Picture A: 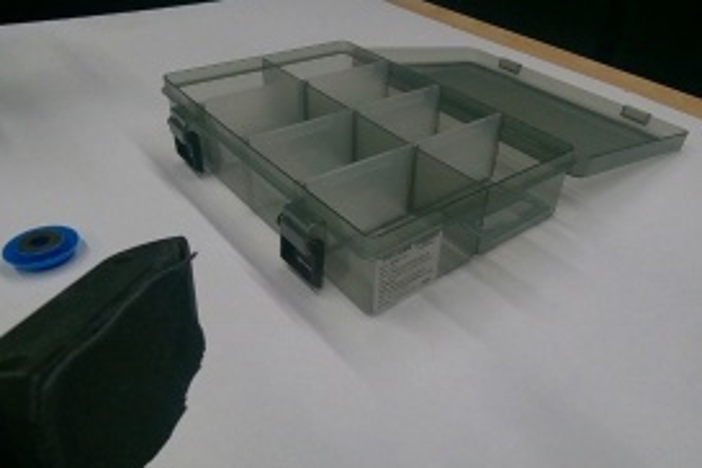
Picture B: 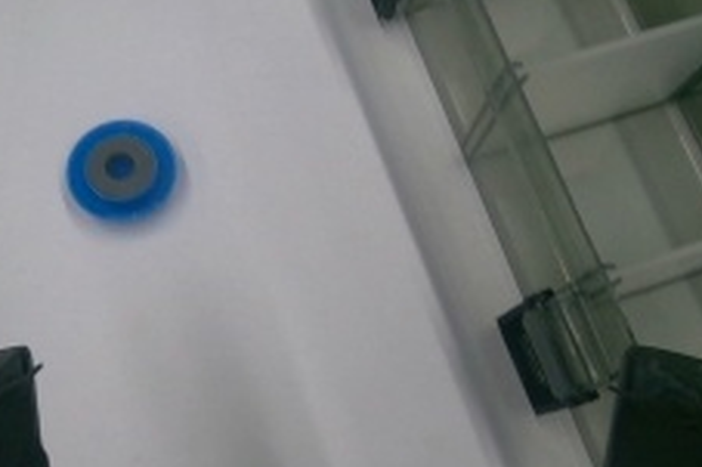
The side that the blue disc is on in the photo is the left.
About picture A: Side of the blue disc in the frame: left.
